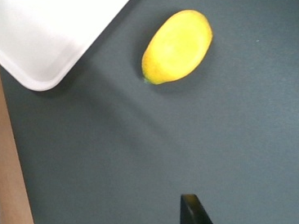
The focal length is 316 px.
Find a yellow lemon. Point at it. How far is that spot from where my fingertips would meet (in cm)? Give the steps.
Where the fingertips would meet: at (86, 201), depth ≈ 15.5 cm
Yellow lemon: at (177, 46), depth ≈ 31.5 cm
Ahead = object depth − fingertip depth = 31.5 − 15.5 = 16.0 cm
Right of the fingertips ≈ 8.1 cm
Down from the fingertips ≈ -9.9 cm
Straight-line distance = √(ahead² + right² + down²) = √(16.0² + 8.1² + (-9.9)²) = 20.5 cm
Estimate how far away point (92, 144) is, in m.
0.39
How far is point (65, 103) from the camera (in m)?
0.38
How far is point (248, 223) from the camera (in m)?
0.37
